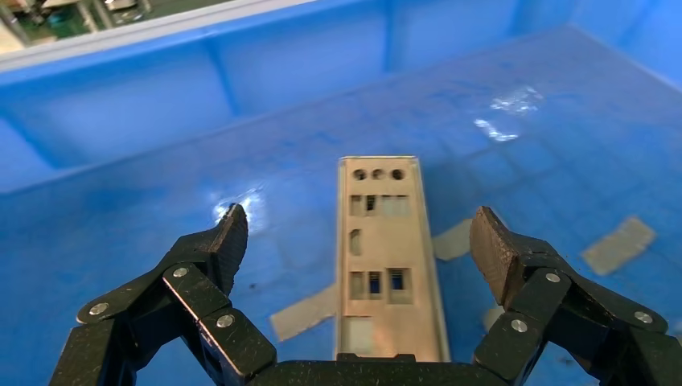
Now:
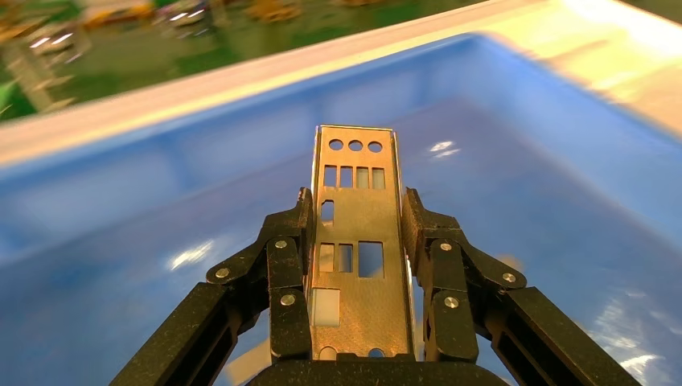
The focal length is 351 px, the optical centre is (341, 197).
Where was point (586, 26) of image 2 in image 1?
out of view
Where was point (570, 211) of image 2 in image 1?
out of view
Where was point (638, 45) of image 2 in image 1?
out of view
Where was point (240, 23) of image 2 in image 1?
out of view
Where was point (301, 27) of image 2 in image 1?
out of view
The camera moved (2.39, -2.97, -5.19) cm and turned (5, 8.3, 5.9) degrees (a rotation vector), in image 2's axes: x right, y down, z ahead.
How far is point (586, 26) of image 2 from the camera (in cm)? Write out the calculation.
In image 1: out of view, so can't triangulate
Depth by eye ≈ 52.8 cm
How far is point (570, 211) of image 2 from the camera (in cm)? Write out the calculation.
In image 1: out of view, so can't triangulate
Depth by eye ≈ 31.7 cm
